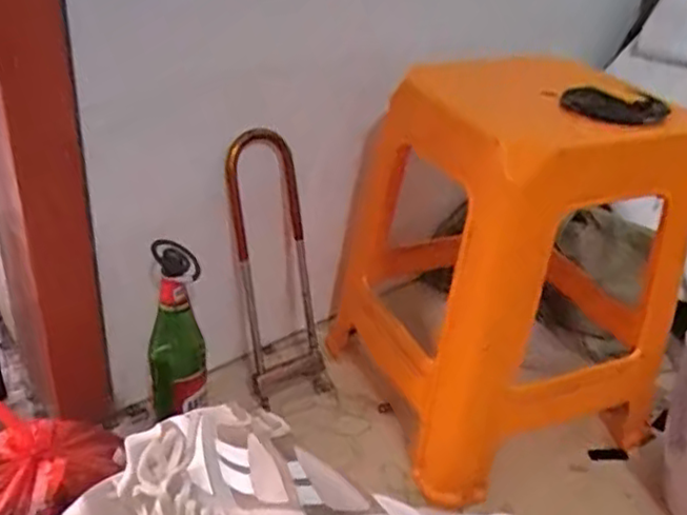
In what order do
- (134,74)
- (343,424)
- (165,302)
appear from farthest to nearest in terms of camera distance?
1. (343,424)
2. (165,302)
3. (134,74)

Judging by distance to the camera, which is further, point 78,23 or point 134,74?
point 134,74

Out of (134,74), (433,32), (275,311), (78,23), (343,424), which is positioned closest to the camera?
(78,23)

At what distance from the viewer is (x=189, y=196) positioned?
1011mm

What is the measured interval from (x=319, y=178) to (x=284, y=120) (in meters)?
0.146

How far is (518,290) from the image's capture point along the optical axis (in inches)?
31.66

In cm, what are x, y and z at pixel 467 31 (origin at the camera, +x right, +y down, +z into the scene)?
(23.1, -42.2, 133.9)

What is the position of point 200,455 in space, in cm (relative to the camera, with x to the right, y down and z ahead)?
(-12.9, 17.8, 64.1)

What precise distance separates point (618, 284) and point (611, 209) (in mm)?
125

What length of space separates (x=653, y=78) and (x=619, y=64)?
0.248 feet

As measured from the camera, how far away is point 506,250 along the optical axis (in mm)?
778

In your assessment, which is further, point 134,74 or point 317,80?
point 317,80

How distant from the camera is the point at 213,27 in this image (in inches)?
29.78

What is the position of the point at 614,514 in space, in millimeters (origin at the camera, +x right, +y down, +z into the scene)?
(348, 330, 927)

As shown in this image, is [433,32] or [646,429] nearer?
[646,429]

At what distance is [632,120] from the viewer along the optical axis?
815 mm

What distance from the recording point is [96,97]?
747 mm

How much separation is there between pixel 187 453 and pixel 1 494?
24.4cm

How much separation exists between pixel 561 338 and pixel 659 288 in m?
0.309

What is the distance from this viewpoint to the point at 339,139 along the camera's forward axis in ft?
3.733

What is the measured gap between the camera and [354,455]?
955 mm

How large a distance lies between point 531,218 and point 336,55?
44.4 cm

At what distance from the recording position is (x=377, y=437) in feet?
3.151
